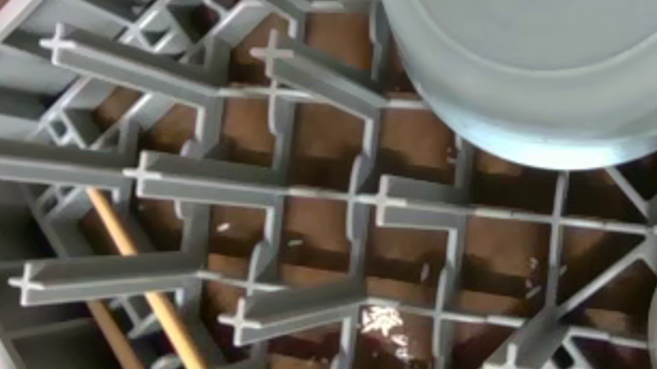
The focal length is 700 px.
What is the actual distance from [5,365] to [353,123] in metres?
0.154

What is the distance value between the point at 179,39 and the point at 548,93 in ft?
0.611

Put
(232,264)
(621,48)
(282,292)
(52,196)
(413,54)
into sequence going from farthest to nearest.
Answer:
(52,196), (232,264), (282,292), (413,54), (621,48)

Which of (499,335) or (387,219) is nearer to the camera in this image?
(387,219)

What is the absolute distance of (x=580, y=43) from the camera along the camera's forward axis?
159mm

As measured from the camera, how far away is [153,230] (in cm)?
31.8

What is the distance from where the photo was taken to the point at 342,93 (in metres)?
0.242

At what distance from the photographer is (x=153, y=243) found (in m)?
0.318

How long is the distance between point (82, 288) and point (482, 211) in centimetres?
13.7

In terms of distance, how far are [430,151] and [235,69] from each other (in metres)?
0.094

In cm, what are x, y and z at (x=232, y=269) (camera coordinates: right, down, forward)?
(-3.9, 3.5, 30.1)

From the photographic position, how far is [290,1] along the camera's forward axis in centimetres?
27.2

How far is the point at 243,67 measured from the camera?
304 mm

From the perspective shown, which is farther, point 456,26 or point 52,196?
point 52,196

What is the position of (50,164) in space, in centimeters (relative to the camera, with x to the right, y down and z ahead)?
(-9.8, -0.7, 26.9)

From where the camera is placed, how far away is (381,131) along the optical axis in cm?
27.3

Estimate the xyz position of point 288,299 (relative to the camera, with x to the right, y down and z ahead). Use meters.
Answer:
(-0.011, 0.035, 0.220)

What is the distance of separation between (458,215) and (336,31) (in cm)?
9.6

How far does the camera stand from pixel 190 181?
8.98 inches

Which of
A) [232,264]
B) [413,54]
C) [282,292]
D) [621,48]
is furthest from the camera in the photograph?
[232,264]

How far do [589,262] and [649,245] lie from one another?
0.076ft

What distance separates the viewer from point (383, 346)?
27.4 cm

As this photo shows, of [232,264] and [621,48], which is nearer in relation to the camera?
[621,48]
